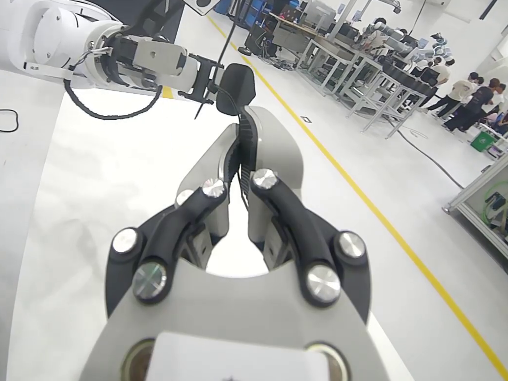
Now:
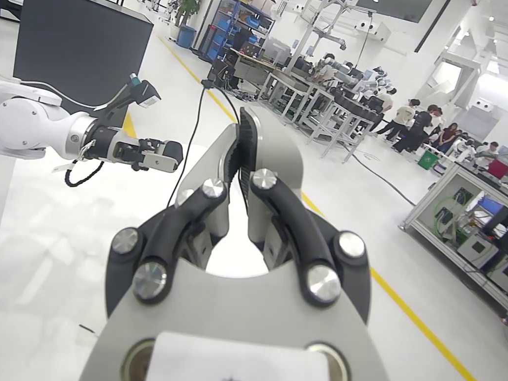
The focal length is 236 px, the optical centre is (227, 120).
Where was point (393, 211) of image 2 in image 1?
[438, 193]
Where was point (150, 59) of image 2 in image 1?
[187, 26]
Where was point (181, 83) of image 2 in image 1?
[218, 50]
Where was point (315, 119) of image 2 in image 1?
[358, 90]
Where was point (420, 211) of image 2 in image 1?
[469, 195]
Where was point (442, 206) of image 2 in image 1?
[495, 191]
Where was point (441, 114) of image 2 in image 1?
[503, 91]
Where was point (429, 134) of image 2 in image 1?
[487, 113]
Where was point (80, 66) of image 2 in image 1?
hidden
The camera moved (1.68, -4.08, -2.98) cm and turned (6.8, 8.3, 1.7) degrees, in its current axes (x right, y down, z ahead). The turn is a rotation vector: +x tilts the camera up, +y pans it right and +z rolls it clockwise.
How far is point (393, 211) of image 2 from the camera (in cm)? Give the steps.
Match in image 1: (438, 193)
Lens distortion: too large to triangulate
Estimated depth ≈ 296.7 cm
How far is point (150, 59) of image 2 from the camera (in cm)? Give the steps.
Match in image 1: (187, 26)
Lens distortion: small
Without the rotation = (187, 26) rotated by (-6.8, -8.3, -1.7) degrees = (151, 56)
Shift in y = 56 - 59 = -3 px, too small to triangulate
Estimated depth ≈ 443.8 cm
